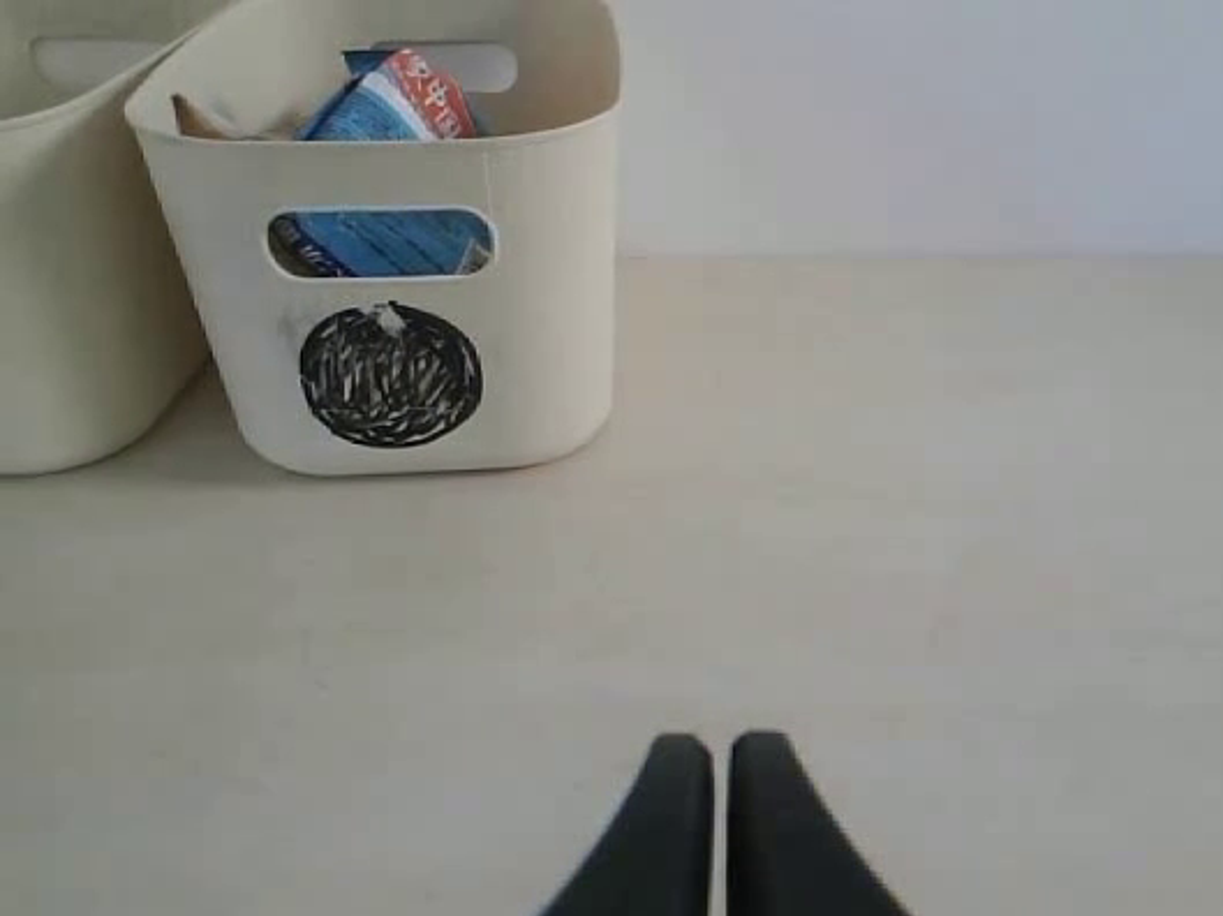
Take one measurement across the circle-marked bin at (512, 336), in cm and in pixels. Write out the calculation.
Real size ≈ 15.6 cm
Opposite edges: (176, 237), (613, 237)
Apparent size = 613 - 176 = 437 px
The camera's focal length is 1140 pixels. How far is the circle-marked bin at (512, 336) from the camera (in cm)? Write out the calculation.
Depth = focal length · real size / apparent size = 1140 · 15.6 / 437 = 40.7 cm
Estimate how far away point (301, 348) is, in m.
0.426
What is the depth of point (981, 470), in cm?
48.5
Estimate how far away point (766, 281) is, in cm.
64.4
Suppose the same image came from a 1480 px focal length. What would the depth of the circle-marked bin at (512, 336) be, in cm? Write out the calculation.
Depth = focal length · real size / apparent size = 1480 · 15.6 / 437 = 52.8 cm
